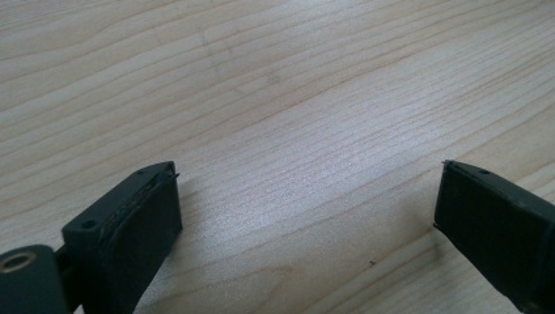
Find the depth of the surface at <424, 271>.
9.6 centimeters
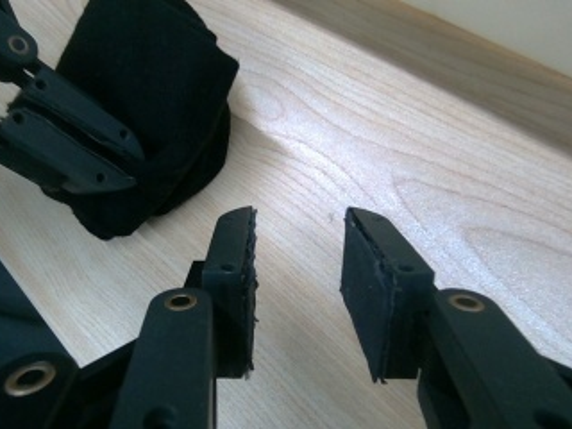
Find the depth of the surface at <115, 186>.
12.6 centimeters
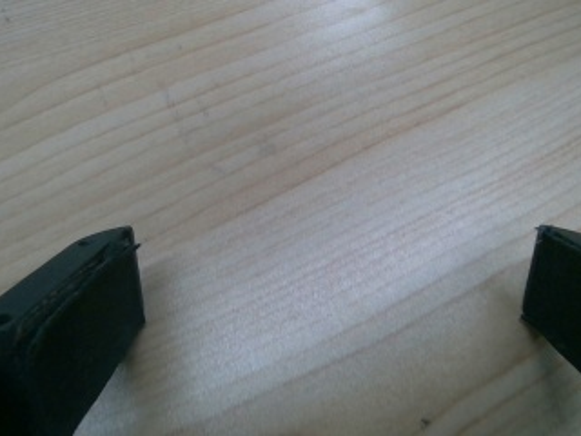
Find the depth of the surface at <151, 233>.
10.7 centimeters
